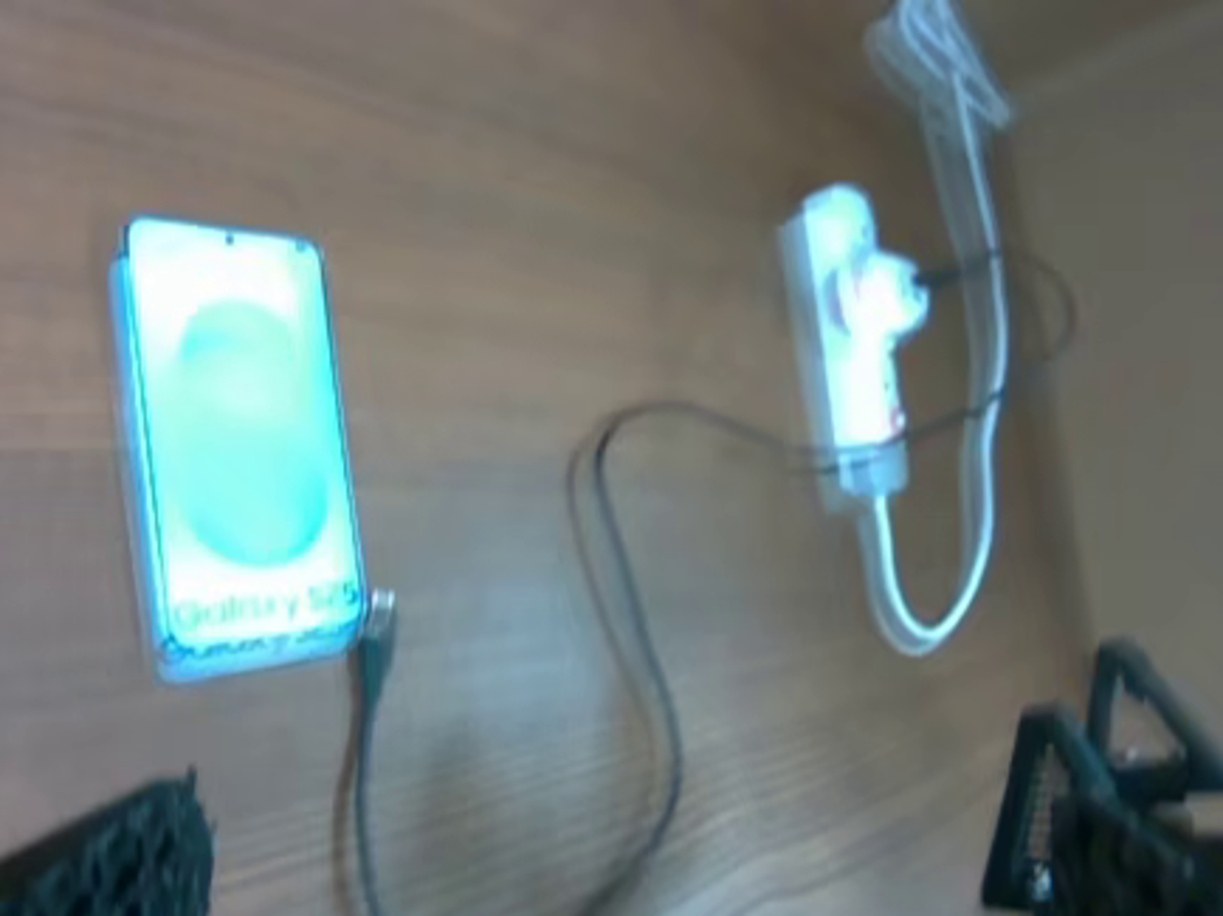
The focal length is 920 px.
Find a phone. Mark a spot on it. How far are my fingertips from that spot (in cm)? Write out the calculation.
Where the fingertips would meet: pixel (640, 833), depth: about 9.5 cm
Phone: pixel (238, 480), depth: about 31.2 cm
Ahead = object depth - fingertip depth = 31.2 - 9.5 = 21.7 cm
Right of the fingertips: about -14.0 cm
Down from the fingertips: about -4.4 cm
Total distance = sqrt(ahead^2 + right^2 + down^2) = sqrt(21.7^2 + (-14.0)^2 + (-4.4)^2) = 26.2 cm
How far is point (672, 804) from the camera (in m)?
0.449
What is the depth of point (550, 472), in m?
0.424
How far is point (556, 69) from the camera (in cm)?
46.7
